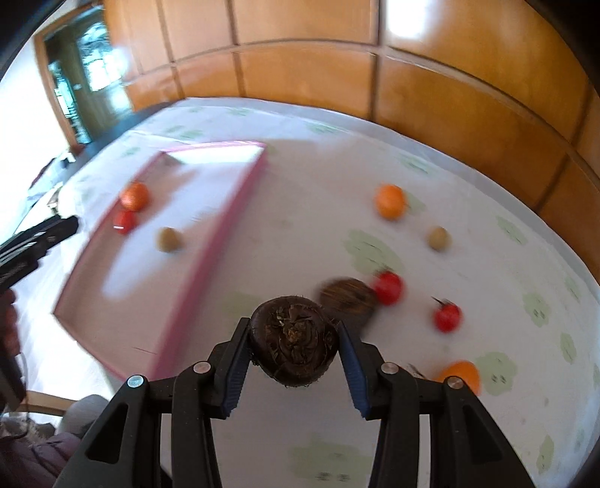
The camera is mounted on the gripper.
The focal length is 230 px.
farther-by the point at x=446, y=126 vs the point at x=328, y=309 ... 13.2 centimeters
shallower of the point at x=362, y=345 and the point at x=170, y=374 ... the point at x=362, y=345
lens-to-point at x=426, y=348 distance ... 16.1 centimeters
